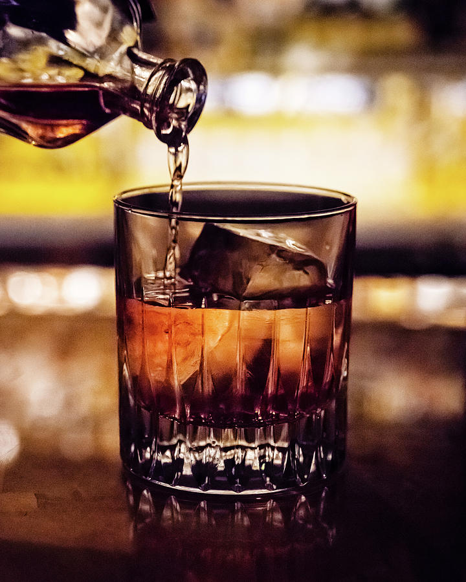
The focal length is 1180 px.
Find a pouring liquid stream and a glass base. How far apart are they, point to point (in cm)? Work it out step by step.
Pouring liquid stream: pixel (174, 208), depth ≈ 42.3 cm
Glass base: pixel (235, 452), depth ≈ 38.6 cm
Gap across the image ≈ 8.5 cm
Depth gap = 42.3 - 38.6 = 3.7 cm
Total distance = √(gap across the image² + depth gap²) = √(8.5² + 3.7²) = 9.3 cm
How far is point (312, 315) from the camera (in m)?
0.394
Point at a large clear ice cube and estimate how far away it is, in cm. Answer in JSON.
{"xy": [254, 266], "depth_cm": 38.1}
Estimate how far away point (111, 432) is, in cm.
43.8
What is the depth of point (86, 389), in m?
0.484
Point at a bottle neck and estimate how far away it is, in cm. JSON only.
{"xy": [168, 94], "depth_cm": 41.5}
